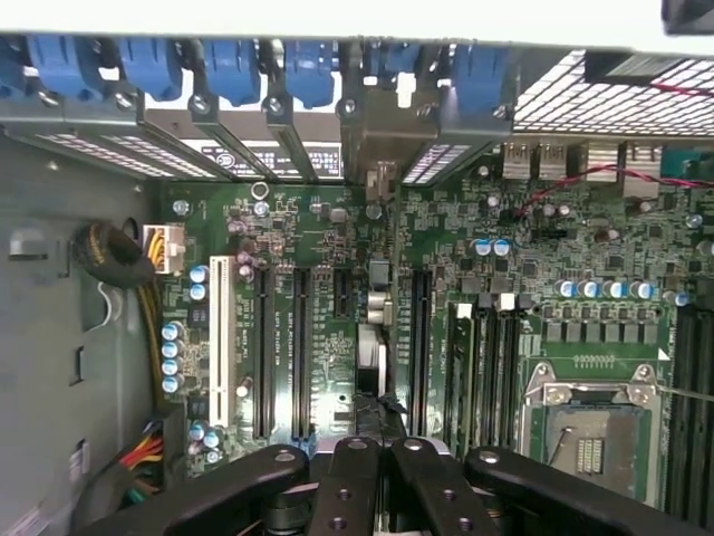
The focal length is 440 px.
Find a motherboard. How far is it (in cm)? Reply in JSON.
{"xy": [514, 315], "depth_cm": 22.4}
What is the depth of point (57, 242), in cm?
15.9
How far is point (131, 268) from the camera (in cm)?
17.6
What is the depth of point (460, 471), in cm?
9.4
